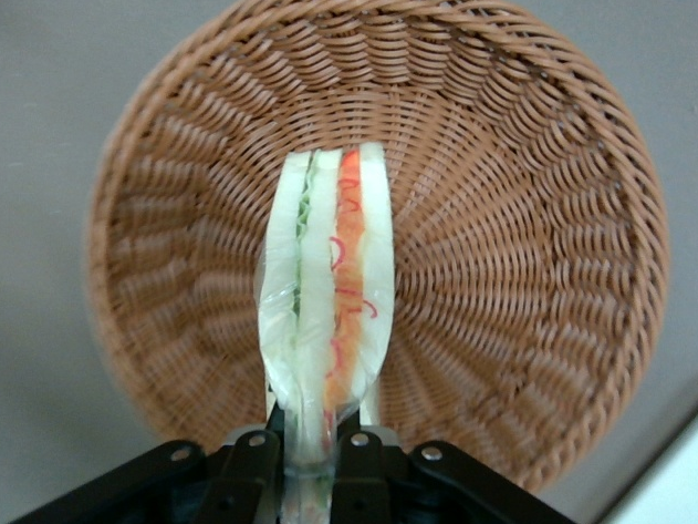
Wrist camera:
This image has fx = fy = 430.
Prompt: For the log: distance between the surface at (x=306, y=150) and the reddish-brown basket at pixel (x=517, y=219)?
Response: 12.5 cm

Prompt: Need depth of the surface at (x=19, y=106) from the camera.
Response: 26.6 cm

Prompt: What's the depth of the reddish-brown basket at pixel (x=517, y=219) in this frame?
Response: 24.2 cm

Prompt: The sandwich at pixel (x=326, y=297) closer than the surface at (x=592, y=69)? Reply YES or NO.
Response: YES

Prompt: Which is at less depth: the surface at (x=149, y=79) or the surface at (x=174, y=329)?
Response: the surface at (x=149, y=79)

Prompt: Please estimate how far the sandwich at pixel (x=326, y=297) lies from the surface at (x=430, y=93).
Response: 14.1 cm

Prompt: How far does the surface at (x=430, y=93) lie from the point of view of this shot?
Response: 23.2 cm

